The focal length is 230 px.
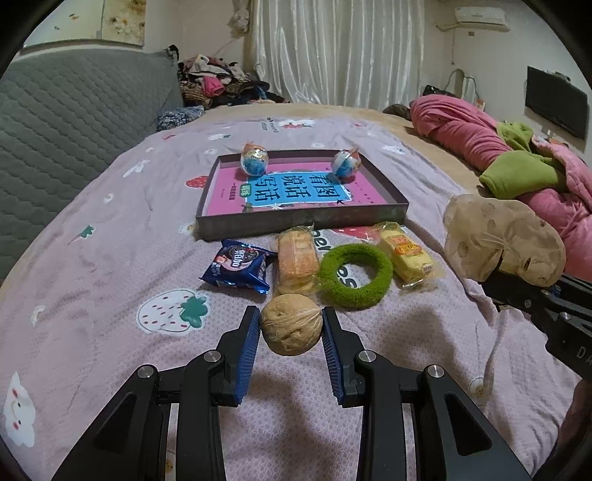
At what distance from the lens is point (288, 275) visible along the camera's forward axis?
20.5 cm

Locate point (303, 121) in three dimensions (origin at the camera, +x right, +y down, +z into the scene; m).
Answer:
(0.044, -0.513, 0.782)

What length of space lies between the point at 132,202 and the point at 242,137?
372 mm

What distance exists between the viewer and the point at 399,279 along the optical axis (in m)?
0.220

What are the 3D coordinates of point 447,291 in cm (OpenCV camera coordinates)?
(17.1, 4.2, 20.7)

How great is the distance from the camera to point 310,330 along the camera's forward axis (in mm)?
103

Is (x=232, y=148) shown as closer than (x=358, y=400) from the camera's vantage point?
No

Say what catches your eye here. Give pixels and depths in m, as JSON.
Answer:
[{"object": "walnut", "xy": [291, 325], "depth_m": 0.103}, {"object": "open box", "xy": [396, 207], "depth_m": 0.302}]

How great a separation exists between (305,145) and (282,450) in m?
0.588

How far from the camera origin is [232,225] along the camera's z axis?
0.924 feet

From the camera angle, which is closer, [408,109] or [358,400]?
[358,400]

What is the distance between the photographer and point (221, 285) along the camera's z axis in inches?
8.54

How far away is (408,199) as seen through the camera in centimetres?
36.5

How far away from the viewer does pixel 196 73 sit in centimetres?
129.4

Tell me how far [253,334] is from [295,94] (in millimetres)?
2597

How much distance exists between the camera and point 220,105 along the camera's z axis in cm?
145.5

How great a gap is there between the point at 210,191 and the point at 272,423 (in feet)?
1.110

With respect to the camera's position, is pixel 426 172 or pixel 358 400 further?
pixel 426 172
